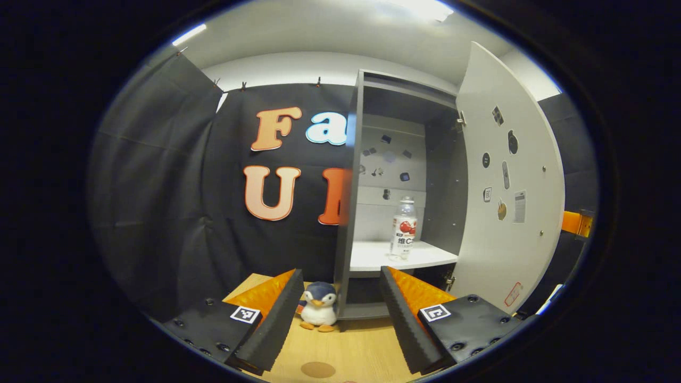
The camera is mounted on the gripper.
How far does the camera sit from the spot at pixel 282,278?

123 mm.

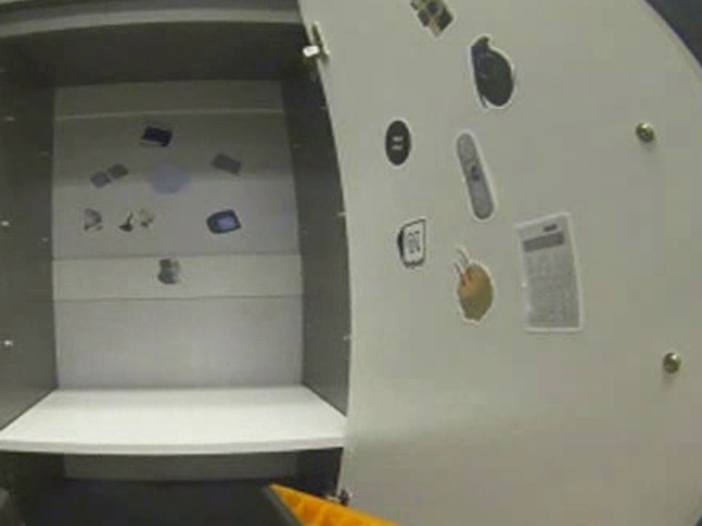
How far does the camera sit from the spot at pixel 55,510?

541 mm.

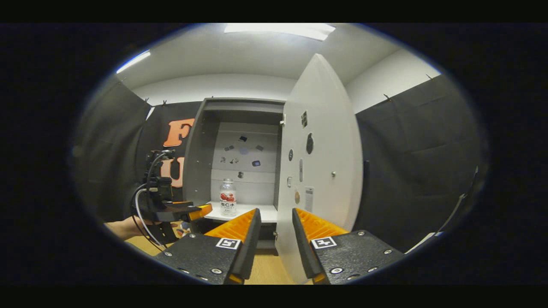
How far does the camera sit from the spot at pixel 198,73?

1610 mm.

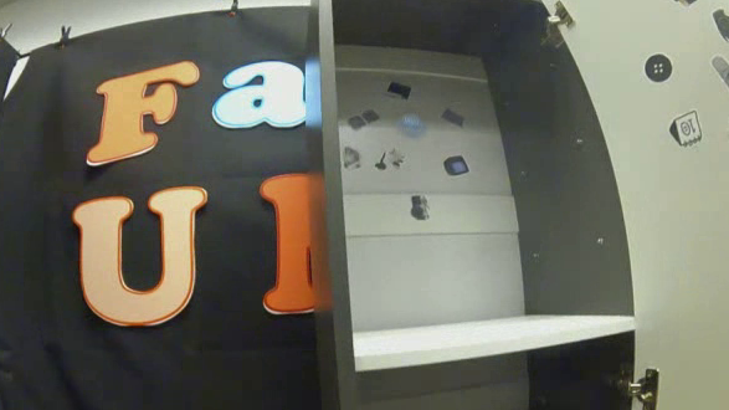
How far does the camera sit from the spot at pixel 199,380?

650 mm.

